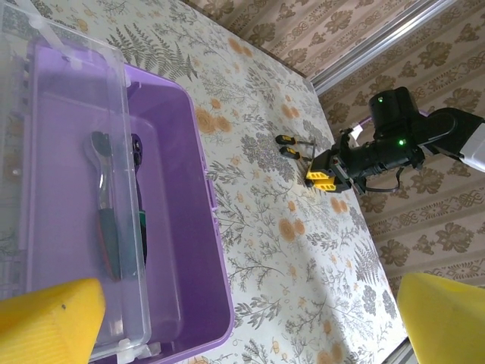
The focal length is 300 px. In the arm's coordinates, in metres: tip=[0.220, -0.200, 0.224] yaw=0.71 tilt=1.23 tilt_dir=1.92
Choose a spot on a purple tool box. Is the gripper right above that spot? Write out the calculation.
Purple tool box: pixel (170, 302)
Spot straight below the gripper: (51, 350)
Error right in the image ≈ 0.093 m
Error up in the image ≈ 0.048 m
Image right, in the arm's axes = (cos(yaw), sin(yaw)) = (cos(0.71), sin(0.71)) = (0.758, 0.652)
Image up, in the arm's axes = (-sin(yaw), cos(yaw)) = (-0.652, 0.758)
Move = error right × image right + error up × image up = 0.093 × (0.758, 0.652) + 0.048 × (-0.652, 0.758) = (0.039, 0.097) m
Goal = tip + move = (0.220, -0.200) + (0.039, 0.097) = (0.259, -0.103) m
Length of the move = √(0.039² + 0.097²) = 0.105 m
Lined up (within 0.02 m)? 0.105 ≥ 0.02, so no
